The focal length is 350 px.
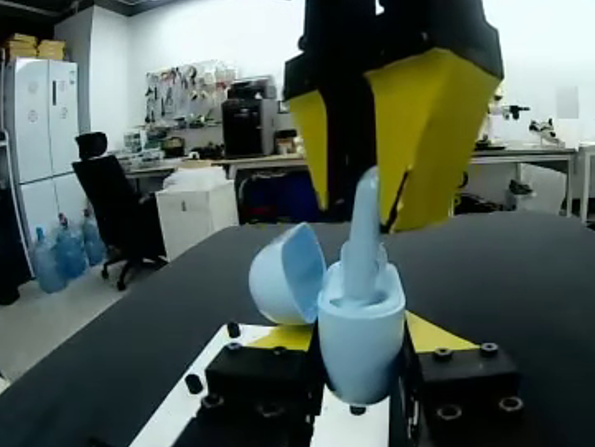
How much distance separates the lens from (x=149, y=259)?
2.65 metres

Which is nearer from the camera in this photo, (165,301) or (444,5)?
(444,5)

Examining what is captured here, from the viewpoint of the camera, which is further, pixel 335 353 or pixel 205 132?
pixel 205 132

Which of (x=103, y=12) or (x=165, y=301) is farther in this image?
(x=103, y=12)

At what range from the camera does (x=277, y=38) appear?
294.6 cm

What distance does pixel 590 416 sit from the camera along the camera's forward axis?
139 mm

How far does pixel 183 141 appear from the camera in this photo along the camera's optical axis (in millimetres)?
3381

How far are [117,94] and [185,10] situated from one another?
1.18 m

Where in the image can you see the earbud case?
[360,342]

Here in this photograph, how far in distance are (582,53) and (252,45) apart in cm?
326.1

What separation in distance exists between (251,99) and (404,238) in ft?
7.74

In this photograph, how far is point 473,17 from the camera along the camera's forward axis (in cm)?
5.7

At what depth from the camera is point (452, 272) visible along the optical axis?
0.39 metres

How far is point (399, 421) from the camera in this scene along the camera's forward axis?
0.19 m

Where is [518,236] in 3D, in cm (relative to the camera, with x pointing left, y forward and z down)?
(-34.3, 46.8, 2.9)

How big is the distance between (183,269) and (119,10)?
4.09 m

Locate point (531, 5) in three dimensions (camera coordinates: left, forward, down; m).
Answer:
(-2.119, 2.233, -2.037)

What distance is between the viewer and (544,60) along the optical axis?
7.650ft
